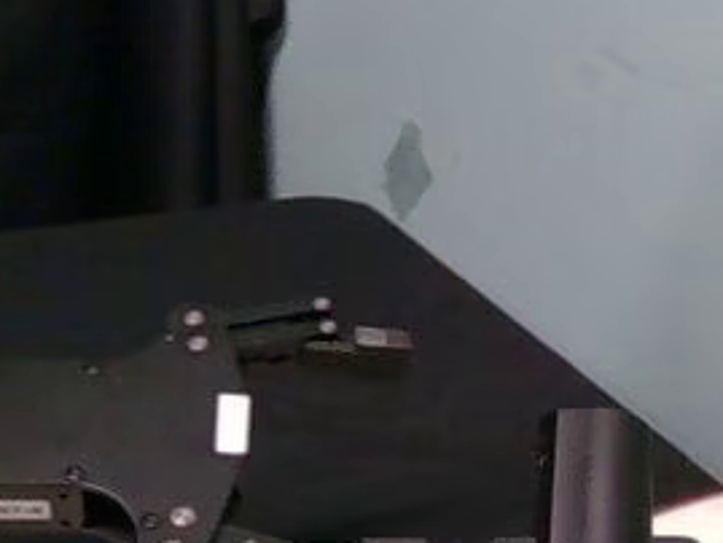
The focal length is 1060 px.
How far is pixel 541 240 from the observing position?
631 millimetres

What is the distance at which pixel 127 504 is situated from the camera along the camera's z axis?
297 mm

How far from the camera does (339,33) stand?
83.7 centimetres

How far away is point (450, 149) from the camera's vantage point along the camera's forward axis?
71.4 cm

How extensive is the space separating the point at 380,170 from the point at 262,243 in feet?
0.38

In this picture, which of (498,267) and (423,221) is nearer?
(498,267)

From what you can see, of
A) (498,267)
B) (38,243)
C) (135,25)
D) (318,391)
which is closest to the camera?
(318,391)

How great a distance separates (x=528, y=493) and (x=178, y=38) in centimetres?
55.7

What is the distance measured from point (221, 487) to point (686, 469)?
29.3cm

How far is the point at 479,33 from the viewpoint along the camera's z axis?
65.8 centimetres

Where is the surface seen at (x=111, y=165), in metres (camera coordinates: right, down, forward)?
(-0.210, -0.093, 0.958)

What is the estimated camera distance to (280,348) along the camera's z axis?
345 mm

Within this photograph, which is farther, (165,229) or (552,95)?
(165,229)

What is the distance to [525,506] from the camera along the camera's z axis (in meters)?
0.49

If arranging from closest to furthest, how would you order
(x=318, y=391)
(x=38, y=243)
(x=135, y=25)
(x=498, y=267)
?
(x=318, y=391), (x=498, y=267), (x=38, y=243), (x=135, y=25)

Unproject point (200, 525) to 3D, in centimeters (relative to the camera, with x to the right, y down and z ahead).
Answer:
(-4.1, 6.7, 29.4)

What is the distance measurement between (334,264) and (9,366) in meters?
0.41

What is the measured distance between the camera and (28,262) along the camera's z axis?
2.333ft

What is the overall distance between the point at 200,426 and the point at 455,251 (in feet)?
1.42

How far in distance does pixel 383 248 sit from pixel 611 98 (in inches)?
9.52

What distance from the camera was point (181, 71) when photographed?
3.019 ft

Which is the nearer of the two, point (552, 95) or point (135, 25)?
point (552, 95)

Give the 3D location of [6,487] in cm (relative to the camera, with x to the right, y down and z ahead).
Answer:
(-9.1, 5.7, 29.9)
